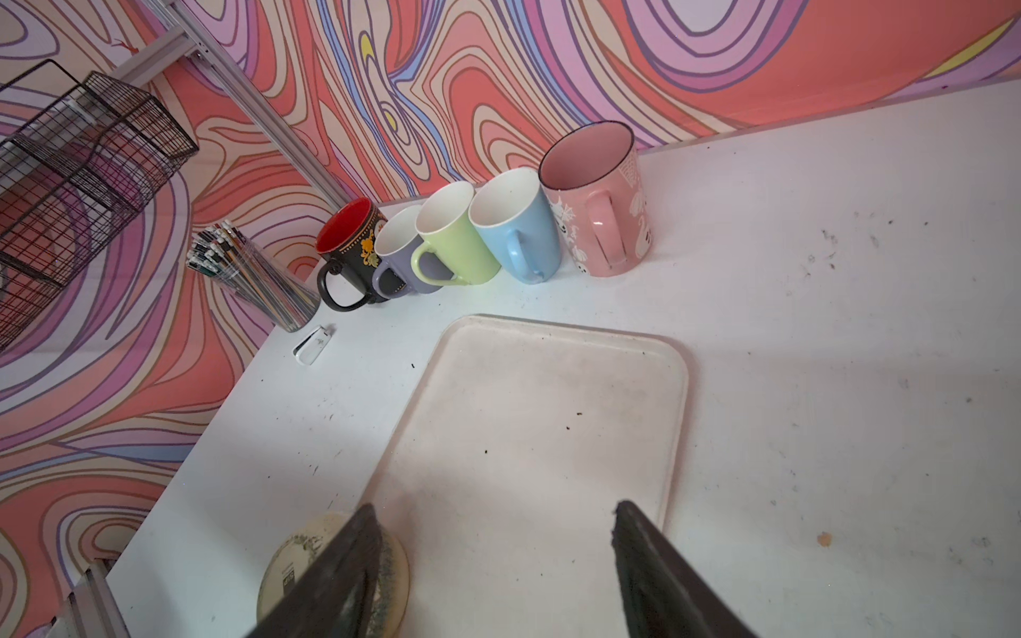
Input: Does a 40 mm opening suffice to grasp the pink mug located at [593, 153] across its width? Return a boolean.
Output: false
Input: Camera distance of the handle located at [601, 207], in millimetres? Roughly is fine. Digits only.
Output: 289
